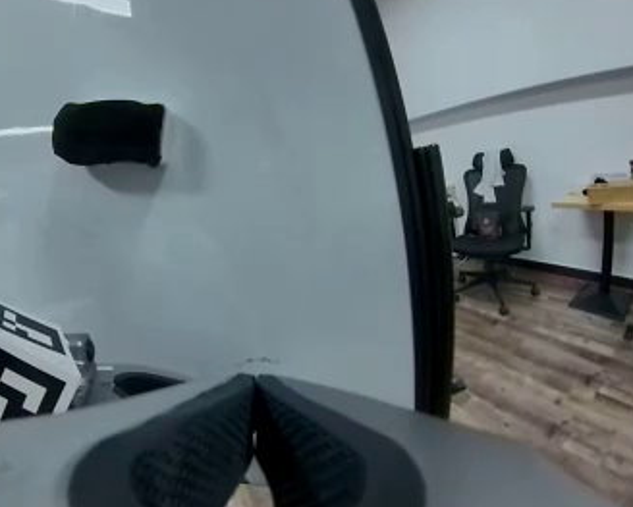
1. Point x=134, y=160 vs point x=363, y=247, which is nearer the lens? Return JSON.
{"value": "point x=134, y=160"}
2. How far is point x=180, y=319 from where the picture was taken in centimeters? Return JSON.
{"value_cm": 27.9}
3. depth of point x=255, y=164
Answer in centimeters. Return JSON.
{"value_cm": 24.5}
